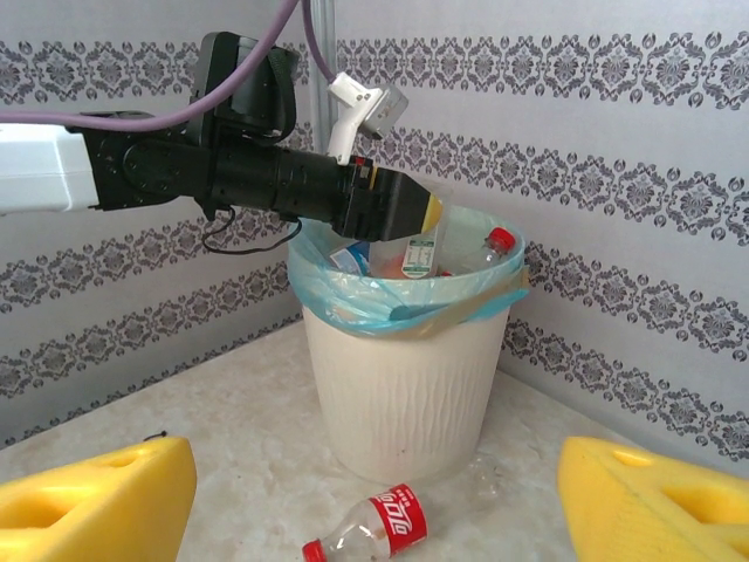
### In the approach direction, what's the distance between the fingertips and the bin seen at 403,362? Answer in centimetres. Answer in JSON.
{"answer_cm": 31.9}

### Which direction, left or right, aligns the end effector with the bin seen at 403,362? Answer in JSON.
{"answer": "right"}

